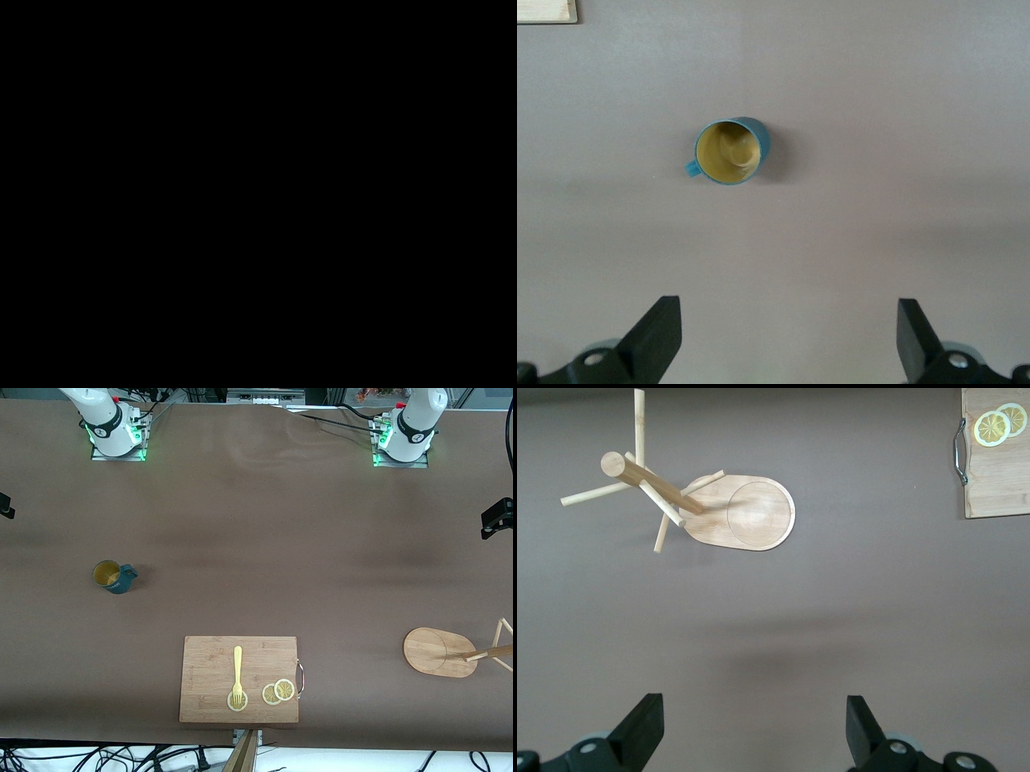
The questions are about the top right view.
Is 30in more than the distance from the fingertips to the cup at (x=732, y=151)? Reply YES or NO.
YES.
